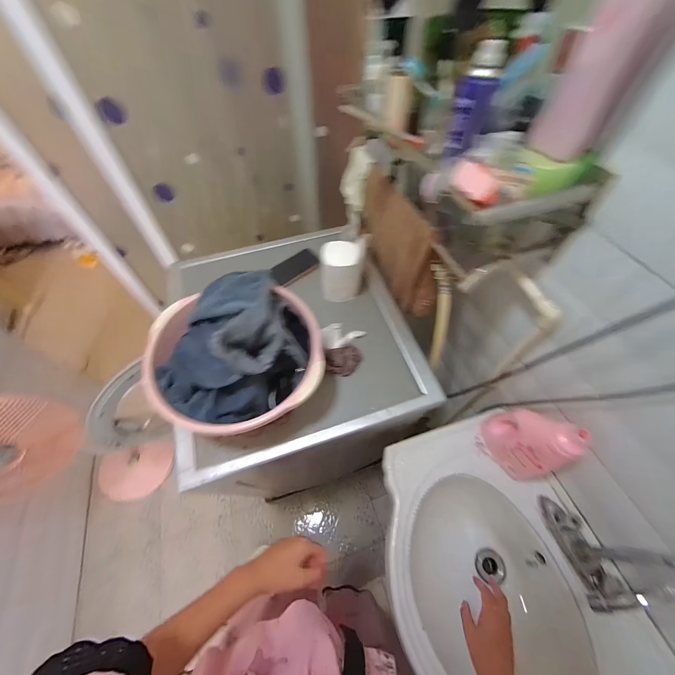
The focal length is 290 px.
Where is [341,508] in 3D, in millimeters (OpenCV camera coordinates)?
(19, 788, 1311)

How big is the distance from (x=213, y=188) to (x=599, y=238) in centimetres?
98.6

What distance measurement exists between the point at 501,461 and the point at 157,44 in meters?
1.247

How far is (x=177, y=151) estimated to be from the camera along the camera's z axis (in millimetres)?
817

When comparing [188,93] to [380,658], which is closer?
[380,658]

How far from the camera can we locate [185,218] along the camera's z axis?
0.934 metres

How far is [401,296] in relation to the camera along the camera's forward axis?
0.721 m

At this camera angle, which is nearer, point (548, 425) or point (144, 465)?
point (548, 425)

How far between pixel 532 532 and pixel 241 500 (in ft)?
3.732

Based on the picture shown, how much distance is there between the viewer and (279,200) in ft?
3.303

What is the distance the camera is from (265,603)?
0.557m

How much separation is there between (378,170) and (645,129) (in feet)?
1.528

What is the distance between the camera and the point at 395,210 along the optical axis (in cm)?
65.3

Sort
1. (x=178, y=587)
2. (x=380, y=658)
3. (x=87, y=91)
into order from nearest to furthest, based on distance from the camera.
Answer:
(x=380, y=658), (x=87, y=91), (x=178, y=587)

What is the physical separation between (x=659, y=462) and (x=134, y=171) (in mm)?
1266

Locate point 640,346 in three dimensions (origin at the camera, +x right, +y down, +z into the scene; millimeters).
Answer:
(448, 13, 421)

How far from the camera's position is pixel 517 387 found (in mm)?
671

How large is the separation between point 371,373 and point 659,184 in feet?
1.745

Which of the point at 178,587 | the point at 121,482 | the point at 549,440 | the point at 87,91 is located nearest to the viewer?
the point at 549,440

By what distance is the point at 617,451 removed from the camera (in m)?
0.482

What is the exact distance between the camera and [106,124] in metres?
0.698

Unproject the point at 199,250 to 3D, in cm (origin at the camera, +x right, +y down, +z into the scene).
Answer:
(-49.5, -31.4, 102.4)

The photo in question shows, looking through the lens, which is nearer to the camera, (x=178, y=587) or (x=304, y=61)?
(x=304, y=61)
